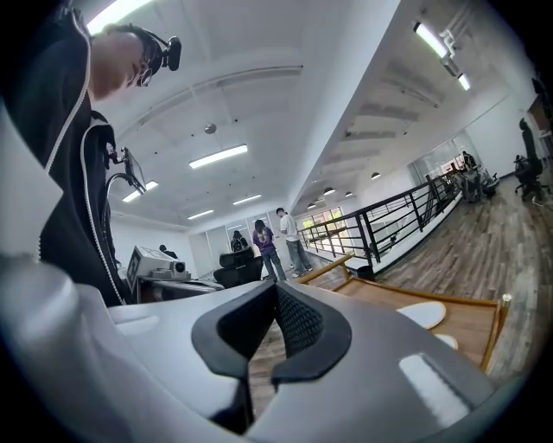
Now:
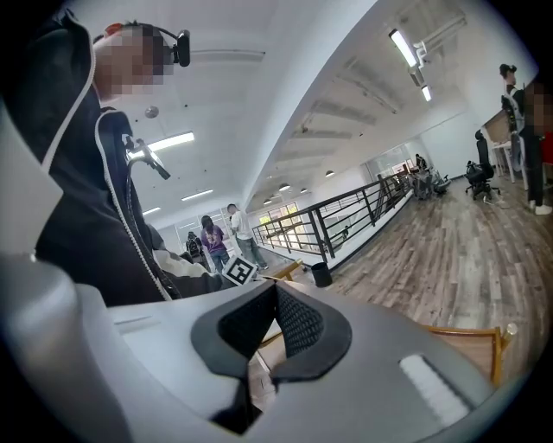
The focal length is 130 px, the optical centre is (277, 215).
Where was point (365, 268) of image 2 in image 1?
[409, 273]
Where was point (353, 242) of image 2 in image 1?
[400, 248]
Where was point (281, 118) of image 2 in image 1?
[326, 127]
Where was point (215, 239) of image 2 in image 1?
[265, 239]
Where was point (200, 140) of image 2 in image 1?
[250, 151]
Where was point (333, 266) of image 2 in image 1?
[377, 270]
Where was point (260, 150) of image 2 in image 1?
[307, 158]
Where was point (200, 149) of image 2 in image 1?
[251, 158]
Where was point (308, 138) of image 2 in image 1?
[351, 140]
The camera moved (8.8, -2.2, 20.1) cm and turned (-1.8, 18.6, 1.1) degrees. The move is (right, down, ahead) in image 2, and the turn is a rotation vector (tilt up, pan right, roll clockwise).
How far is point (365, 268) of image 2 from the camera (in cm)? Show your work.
In image 1: (409, 273)
Lens distortion: too large to triangulate
Depth: about 145.1 cm
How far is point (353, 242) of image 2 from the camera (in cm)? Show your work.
In image 1: (400, 248)
Lens distortion: too large to triangulate
Depth: about 220.6 cm
